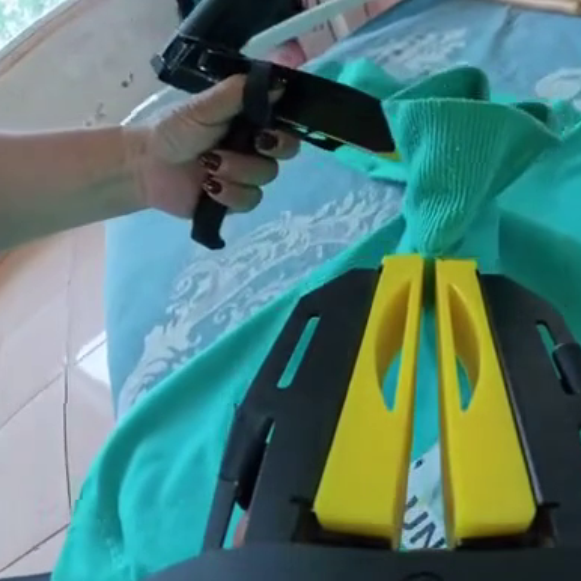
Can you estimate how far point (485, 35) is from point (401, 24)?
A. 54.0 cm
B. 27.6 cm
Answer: B. 27.6 cm
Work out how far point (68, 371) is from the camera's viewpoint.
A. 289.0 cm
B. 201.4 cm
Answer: B. 201.4 cm
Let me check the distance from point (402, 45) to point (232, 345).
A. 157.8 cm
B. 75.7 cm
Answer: B. 75.7 cm
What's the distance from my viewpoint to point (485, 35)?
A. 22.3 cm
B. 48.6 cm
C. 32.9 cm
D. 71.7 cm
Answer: D. 71.7 cm
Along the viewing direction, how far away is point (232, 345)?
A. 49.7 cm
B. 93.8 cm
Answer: A. 49.7 cm
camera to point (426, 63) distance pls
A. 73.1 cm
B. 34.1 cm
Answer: A. 73.1 cm
